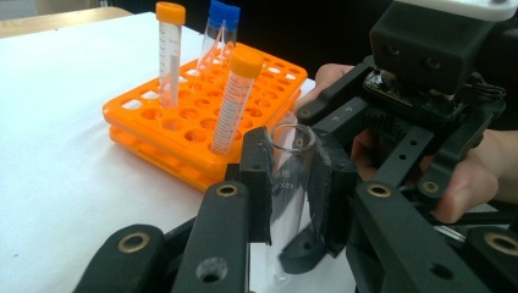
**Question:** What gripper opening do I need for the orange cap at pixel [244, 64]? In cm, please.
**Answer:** Roughly 1.9 centimeters.

